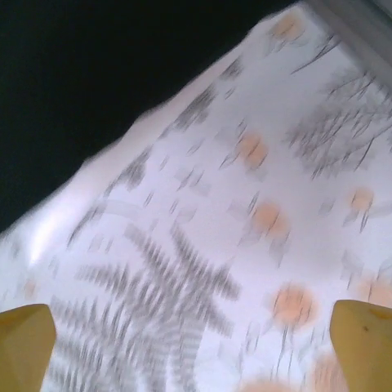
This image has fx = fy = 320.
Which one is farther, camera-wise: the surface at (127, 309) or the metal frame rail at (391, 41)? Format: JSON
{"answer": "surface at (127, 309)"}

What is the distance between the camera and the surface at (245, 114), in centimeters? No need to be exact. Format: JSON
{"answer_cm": 16}

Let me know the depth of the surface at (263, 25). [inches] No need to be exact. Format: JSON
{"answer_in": 6}

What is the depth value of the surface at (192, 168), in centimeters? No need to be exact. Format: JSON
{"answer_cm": 17}

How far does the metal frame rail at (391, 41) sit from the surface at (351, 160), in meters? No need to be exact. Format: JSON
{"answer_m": 0.05}

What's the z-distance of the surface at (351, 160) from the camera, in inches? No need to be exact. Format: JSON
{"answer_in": 6}

